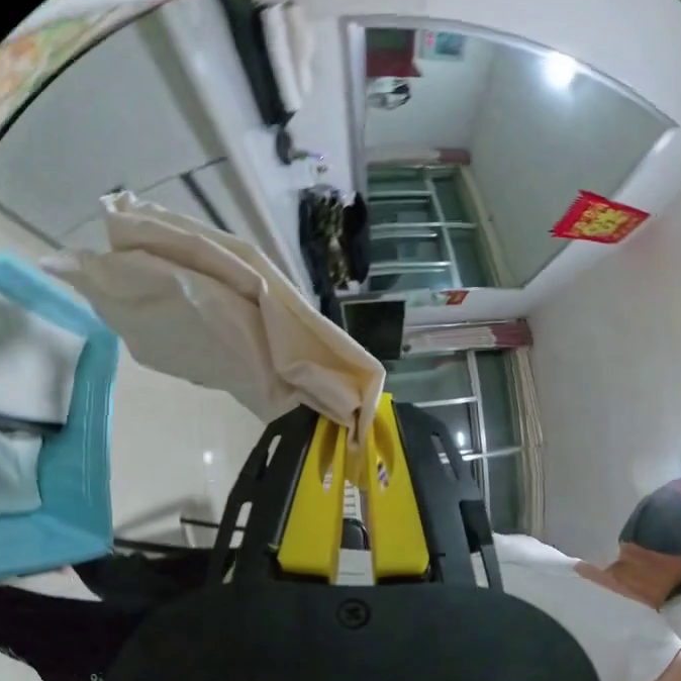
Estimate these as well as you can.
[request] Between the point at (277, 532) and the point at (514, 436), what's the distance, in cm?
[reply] 300.4 cm.
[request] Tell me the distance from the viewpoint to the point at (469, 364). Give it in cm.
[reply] 256.6 cm.
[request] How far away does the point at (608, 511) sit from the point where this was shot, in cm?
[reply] 117.1 cm.
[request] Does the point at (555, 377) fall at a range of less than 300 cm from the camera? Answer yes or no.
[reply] Yes.
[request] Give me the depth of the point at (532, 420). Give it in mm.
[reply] 2178 mm.
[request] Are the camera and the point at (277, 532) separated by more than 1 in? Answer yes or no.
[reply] Yes.
